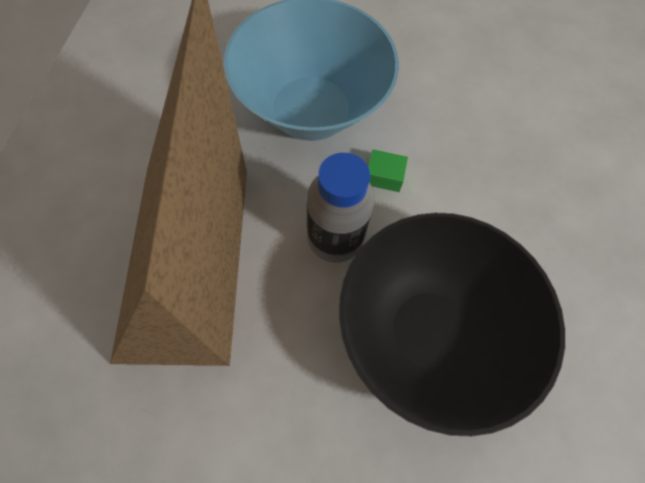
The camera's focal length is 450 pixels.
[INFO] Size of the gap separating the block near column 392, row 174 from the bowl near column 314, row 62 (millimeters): 24
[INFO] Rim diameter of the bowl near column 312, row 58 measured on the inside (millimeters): 124
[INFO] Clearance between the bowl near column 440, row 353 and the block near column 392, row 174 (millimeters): 52
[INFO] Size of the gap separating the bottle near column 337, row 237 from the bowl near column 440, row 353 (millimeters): 8
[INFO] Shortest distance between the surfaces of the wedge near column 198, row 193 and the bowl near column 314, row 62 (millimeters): 17
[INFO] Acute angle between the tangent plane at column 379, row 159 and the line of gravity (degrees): 90
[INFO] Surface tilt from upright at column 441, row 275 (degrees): 52
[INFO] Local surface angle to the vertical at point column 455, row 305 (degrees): 87
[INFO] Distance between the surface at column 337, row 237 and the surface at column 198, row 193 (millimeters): 109
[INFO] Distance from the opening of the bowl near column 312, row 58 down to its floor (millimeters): 53
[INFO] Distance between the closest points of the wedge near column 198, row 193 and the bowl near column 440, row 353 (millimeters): 70
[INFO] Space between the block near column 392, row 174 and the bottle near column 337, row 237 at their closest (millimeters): 29
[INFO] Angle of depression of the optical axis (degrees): 67
